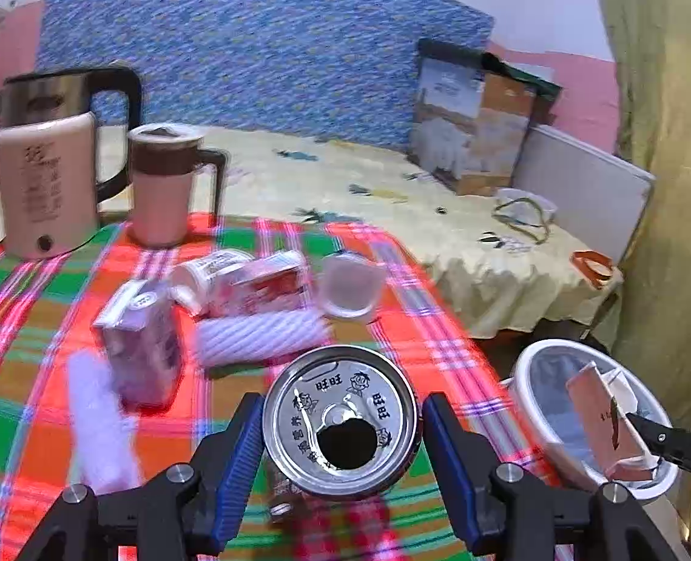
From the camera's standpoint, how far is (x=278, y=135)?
1409mm

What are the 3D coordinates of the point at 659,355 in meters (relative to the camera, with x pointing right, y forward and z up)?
(0.927, 0.795, -0.201)

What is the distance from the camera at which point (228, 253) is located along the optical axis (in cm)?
36.6

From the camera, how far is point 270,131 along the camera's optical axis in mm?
1411

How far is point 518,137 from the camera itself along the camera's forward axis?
1.317 metres

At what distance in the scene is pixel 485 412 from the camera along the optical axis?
28.9cm

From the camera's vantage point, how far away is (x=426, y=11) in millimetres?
1296

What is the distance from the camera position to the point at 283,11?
1150mm

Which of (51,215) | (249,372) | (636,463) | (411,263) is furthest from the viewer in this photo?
(411,263)

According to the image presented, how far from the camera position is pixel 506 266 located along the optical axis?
0.804 meters

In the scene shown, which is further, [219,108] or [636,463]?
[219,108]

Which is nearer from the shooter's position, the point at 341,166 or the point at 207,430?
the point at 207,430

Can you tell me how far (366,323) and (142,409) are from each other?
0.725 ft

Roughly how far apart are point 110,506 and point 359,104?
162.0 cm

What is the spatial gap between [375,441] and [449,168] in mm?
1418

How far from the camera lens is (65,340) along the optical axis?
245 millimetres

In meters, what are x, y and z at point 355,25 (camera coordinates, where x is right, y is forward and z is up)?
(0.040, 1.261, 1.041)

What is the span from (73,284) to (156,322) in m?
0.188

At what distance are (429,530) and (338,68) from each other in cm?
154.7

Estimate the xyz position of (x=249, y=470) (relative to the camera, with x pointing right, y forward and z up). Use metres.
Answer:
(-0.026, 0.090, -0.051)

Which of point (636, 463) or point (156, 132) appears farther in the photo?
point (156, 132)

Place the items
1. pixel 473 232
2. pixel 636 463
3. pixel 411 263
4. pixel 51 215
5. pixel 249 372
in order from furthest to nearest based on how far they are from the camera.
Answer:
pixel 473 232 > pixel 411 263 > pixel 51 215 > pixel 249 372 > pixel 636 463

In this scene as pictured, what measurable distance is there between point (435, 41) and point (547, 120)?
57.5 cm
